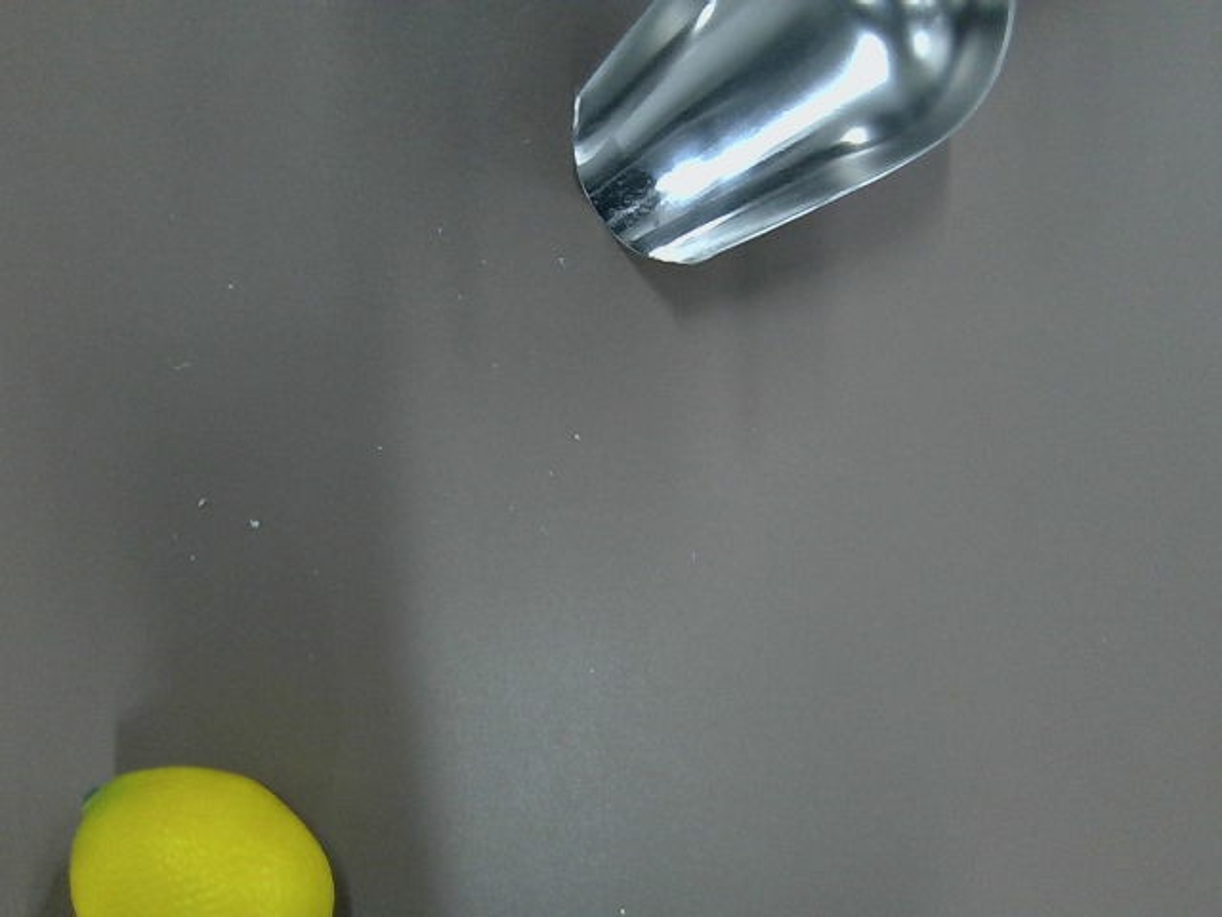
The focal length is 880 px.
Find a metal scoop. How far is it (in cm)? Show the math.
Position in the image: (732, 115)
Opposite edges: (573, 131), (953, 131)
Apparent size = 953 - 573 = 380 px
True size ≈ 12.6 cm
Depth = focal length · true size / apparent size = 880 · 12.6 / 380 = 29.2 cm
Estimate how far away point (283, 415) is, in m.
0.32
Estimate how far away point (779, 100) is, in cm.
29.5
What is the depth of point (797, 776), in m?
0.34
